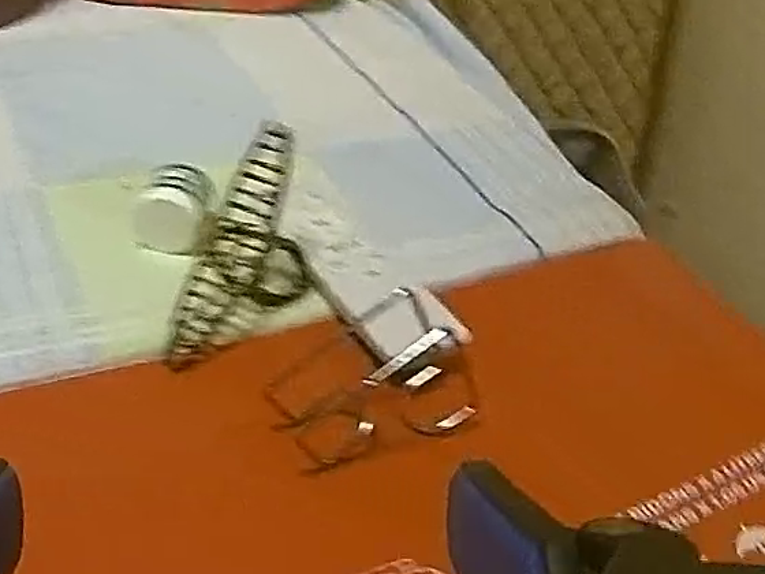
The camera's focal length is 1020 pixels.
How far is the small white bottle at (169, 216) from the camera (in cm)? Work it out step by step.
Real size ≈ 4.3 cm
Opposite edges: (160, 252), (184, 164)
Size in pixels = √((184 - 160)² + (252 - 164)²) = 91 px
Depth = focal length × real size / size in pixels = 1020 × 4.3 / 91 = 48.2 cm
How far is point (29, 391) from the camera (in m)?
0.398
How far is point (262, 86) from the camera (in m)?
0.621
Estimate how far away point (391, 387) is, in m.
0.414
